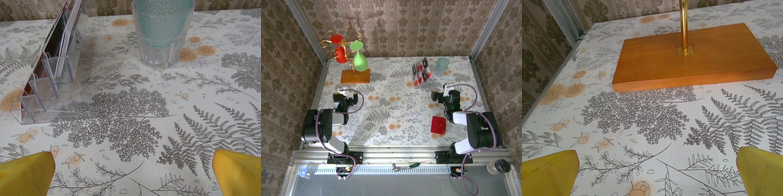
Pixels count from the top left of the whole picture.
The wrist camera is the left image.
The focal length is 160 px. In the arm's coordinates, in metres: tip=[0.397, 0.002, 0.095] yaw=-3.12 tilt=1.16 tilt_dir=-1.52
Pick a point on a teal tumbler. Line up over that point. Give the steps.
Teal tumbler: pixel (163, 28)
Where the gripper would land: (139, 189)
Gap right in the image ≈ 0.042 m
Gap up in the image ≈ 0.163 m
Image right, in the arm's axes = (cos(yaw), sin(yaw)) = (cos(-3.12), sin(-3.12)) = (-1.000, -0.022)
Image up, in the arm's axes = (-sin(yaw), cos(yaw)) = (0.022, -1.000)
Move = gap right × image right + gap up × image up = 0.042 × (-1.000, -0.022) + 0.163 × (0.022, -1.000) = (-0.038, -0.164) m
Target = tip + move = (0.397, 0.002) + (-0.038, -0.164) = (0.359, -0.162) m
Length of the move = √((-0.038)² + (-0.164)²) = 0.168 m
Lined up to begin with (within 0.02 m)? 0.168 ≥ 0.02, so no
